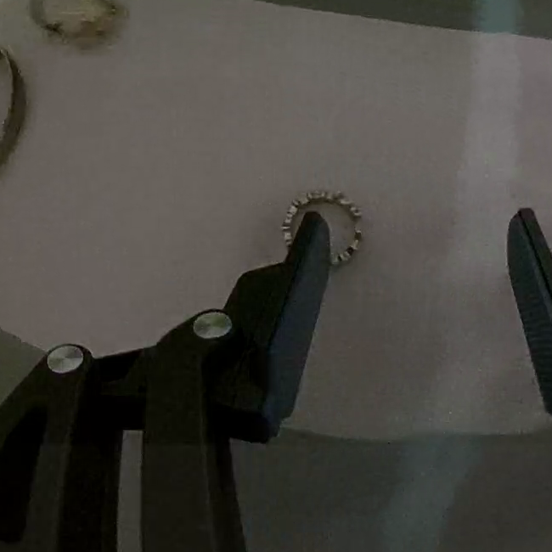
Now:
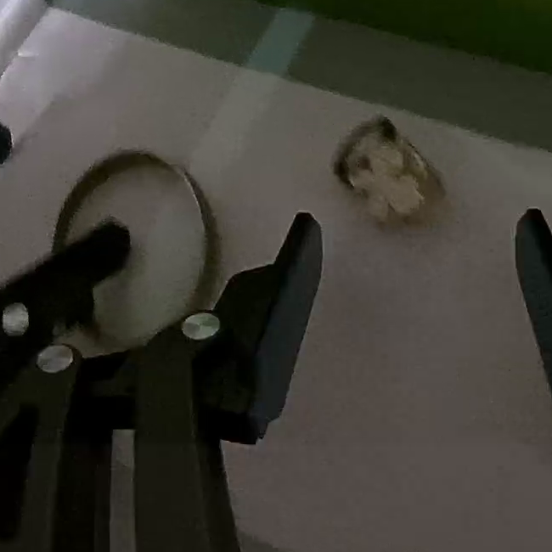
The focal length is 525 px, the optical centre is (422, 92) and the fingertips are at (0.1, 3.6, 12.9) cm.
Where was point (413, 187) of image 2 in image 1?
[81, 14]
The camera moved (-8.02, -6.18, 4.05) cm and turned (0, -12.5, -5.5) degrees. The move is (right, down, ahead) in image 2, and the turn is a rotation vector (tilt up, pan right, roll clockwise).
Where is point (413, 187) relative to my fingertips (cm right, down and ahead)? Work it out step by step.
Match in image 1: (81, 14)
Lens distortion: too large to triangulate
Estimated depth: about 13.7 cm
Right of the camera = (x - centre x) * depth / focal length = (413 - 422) * 13.7 / 525 = -0.2 cm
Down from the camera = (y - centre y) * depth / focal length = (187 - 92) * 13.7 / 525 = 2.5 cm
From the fingertips = (right, down, depth) - fingertips = (-0.2, 2.5, 13.7) - (0.1, 3.6, 12.9) = (-0.3, -1.1, 0.8) cm
If I closed now, would that point be between the fingertips? maybe
